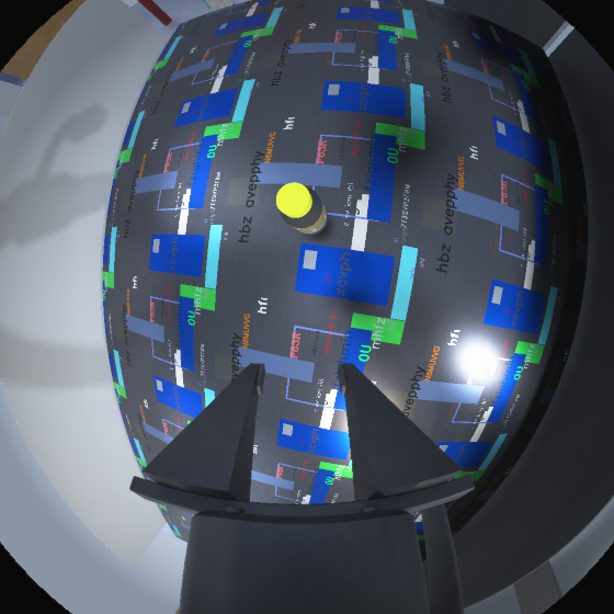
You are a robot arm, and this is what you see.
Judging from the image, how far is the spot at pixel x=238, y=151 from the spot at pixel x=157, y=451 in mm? 654
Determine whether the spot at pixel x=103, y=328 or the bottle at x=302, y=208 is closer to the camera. bottle at x=302, y=208
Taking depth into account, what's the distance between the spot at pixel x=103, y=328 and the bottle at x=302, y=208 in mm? 595
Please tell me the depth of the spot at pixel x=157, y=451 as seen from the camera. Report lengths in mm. 436
